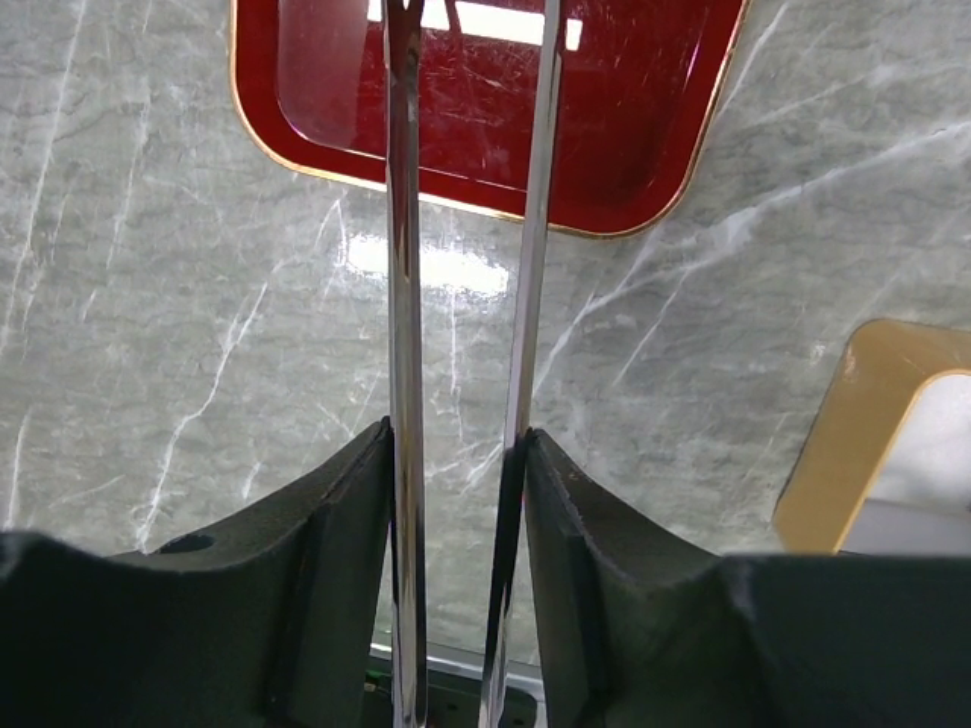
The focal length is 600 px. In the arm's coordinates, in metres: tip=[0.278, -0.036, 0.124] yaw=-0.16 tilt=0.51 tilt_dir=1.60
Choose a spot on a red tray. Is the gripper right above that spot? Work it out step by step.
Red tray: pixel (607, 137)
Where the gripper would land: (500, 308)
Error right in the picture ≈ 0.039 m
Error up in the picture ≈ 0.070 m
Picture right, in the arm's axes = (cos(yaw), sin(yaw)) = (cos(-0.16), sin(-0.16)) = (0.987, -0.159)
Picture up, in the arm's axes = (-sin(yaw), cos(yaw)) = (0.159, 0.987)
Move = error right · picture right + error up · picture up = 0.039 · (0.987, -0.159) + 0.070 · (0.159, 0.987) = (0.050, 0.063) m
New position = tip + move = (0.278, -0.036) + (0.050, 0.063) = (0.328, 0.027) m
Distance to move = √(0.050² + 0.063²) = 0.080 m
Lined up (within 0.02 m)? 0.080 ≥ 0.02, so no
